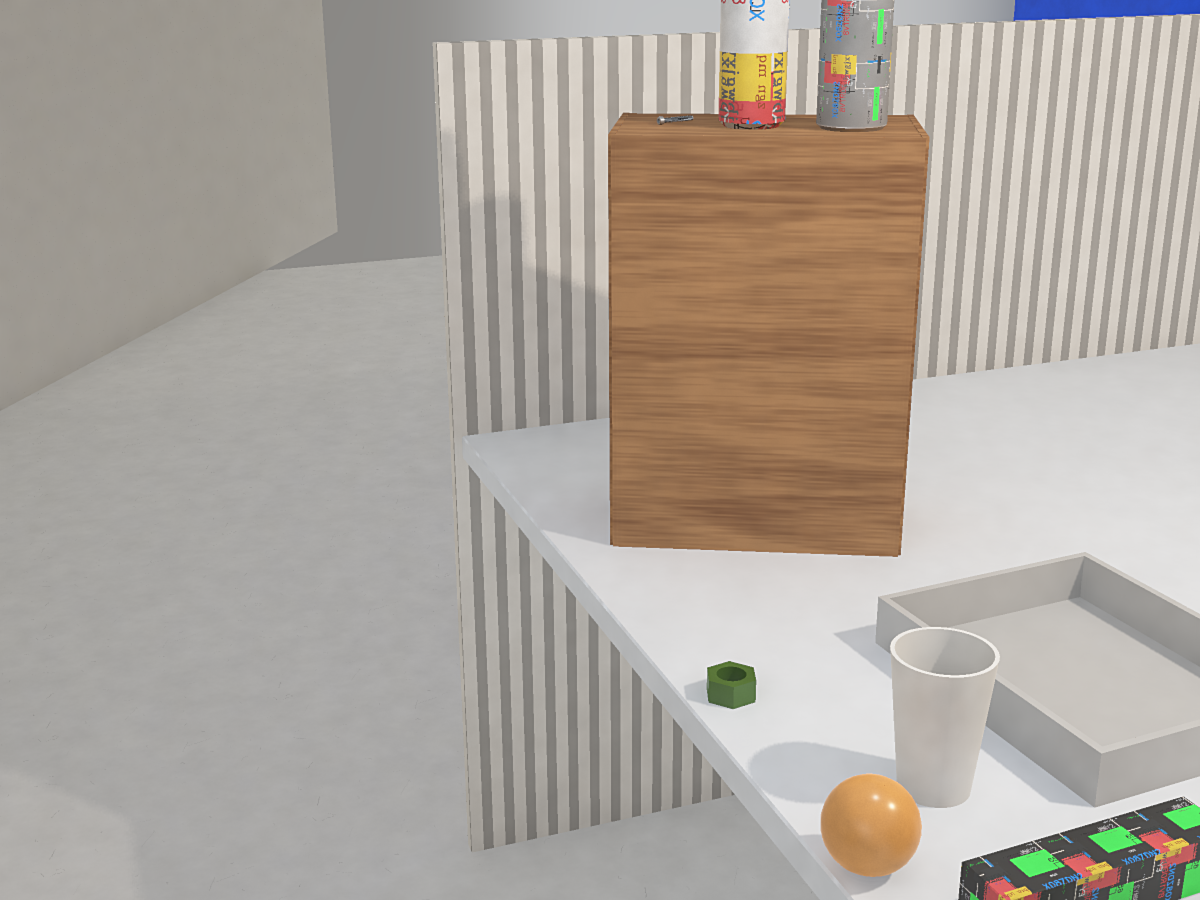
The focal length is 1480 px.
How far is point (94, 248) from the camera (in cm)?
420.4
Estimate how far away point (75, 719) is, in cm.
236.3
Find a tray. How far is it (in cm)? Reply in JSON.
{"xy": [1077, 669], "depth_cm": 124.8}
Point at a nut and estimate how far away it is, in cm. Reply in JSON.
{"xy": [731, 685], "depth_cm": 119.1}
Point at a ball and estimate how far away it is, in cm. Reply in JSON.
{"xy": [870, 825], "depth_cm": 95.5}
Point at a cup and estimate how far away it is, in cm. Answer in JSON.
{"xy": [940, 710], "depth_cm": 102.7}
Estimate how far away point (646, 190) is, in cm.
137.4
